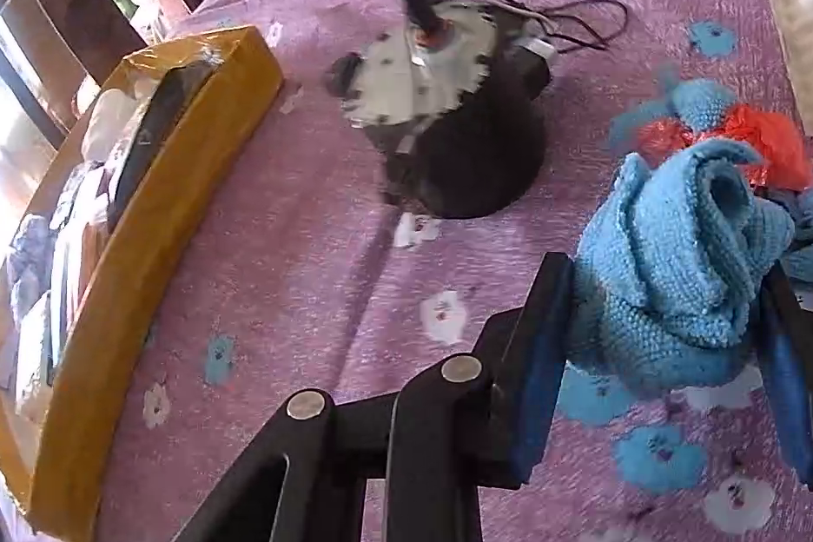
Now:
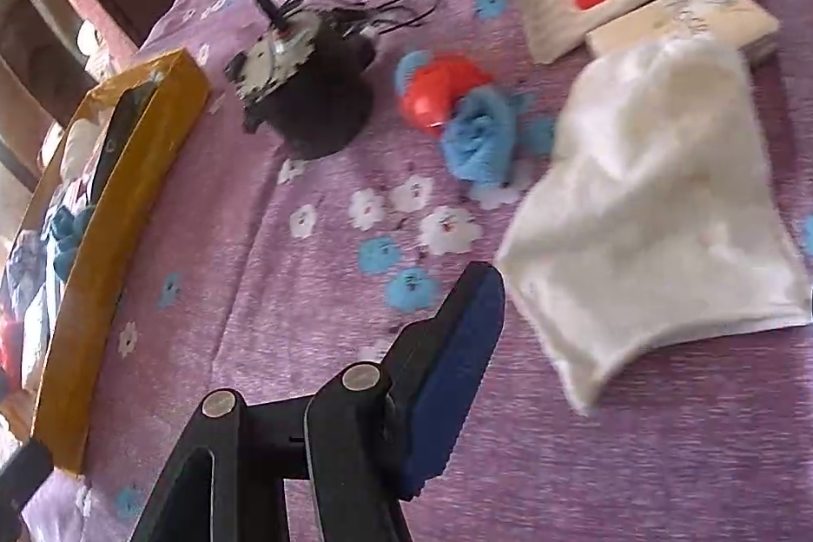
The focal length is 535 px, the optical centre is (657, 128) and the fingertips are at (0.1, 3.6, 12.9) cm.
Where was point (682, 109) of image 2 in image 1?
out of view
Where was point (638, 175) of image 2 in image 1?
out of view
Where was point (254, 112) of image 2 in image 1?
[385, 146]
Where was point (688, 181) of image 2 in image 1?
out of view
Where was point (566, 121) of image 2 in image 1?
out of view
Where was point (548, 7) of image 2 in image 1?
out of view
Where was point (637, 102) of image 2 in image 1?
out of view
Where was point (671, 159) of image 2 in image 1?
out of view
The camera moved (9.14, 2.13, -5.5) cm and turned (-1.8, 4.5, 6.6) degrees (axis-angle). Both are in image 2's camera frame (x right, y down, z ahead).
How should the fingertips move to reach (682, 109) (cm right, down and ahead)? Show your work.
Match in image 1: out of view, so can't triangulate
Depth by eye ≈ 17.3 cm
Right of the camera = (x - centre x) · depth / focal length = (682 - 657) · 17.3 / 535 = 0.8 cm
Down from the camera = (y - centre y) · depth / focal length = (109 - 128) · 17.3 / 535 = -0.6 cm
Offset = (right, down, depth) - fingertips = (0.8, -0.6, 17.3) - (0.1, 3.6, 12.9) = (0.7, -4.2, 4.4) cm
Between the fingers? no
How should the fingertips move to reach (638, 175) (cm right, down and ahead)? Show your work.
Match in image 1: out of view, so can't triangulate
Depth by eye ≈ 16.6 cm
Right of the camera = (x - centre x) · depth / focal length = (638 - 657) · 16.6 / 535 = -0.6 cm
Down from the camera = (y - centre y) · depth / focal length = (175 - 128) · 16.6 / 535 = 1.5 cm
Offset = (right, down, depth) - fingertips = (-0.6, 1.5, 16.6) - (0.1, 3.6, 12.9) = (-0.7, -2.1, 3.7) cm
Between the fingers? no
